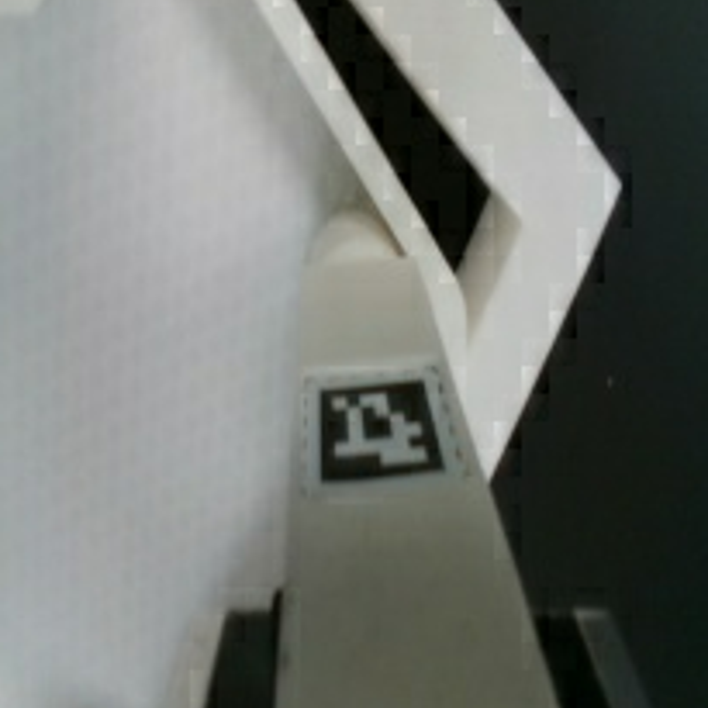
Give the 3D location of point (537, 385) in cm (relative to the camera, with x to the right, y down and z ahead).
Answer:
(6.4, 0.6, 19.0)

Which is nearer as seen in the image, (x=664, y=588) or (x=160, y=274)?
(x=160, y=274)

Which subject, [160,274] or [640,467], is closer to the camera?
[160,274]

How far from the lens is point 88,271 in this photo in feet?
0.562

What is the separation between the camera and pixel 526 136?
14.4cm

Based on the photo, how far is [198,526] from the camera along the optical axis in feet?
0.618

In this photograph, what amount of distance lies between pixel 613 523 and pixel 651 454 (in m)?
0.019

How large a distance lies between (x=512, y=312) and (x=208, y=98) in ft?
0.314

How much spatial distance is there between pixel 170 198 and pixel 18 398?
0.205 feet

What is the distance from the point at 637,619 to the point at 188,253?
0.182 meters

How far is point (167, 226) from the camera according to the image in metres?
0.170

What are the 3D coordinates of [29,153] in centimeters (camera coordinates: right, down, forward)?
(-9.6, -3.3, 16.4)

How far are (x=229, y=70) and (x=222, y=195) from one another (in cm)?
2.1

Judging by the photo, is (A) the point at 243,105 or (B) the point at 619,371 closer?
(A) the point at 243,105

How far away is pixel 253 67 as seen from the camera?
0.536ft

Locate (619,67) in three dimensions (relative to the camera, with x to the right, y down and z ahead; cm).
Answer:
(8.4, -5.1, 17.2)

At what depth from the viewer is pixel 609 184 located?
14.8 centimetres

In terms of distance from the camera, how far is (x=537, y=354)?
0.155m

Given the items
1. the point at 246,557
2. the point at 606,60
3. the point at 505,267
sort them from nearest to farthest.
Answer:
1. the point at 505,267
2. the point at 606,60
3. the point at 246,557

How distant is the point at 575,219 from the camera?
0.487 feet

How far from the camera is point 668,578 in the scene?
0.682 ft

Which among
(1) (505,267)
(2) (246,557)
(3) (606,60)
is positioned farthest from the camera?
(2) (246,557)

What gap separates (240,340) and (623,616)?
6.15 inches
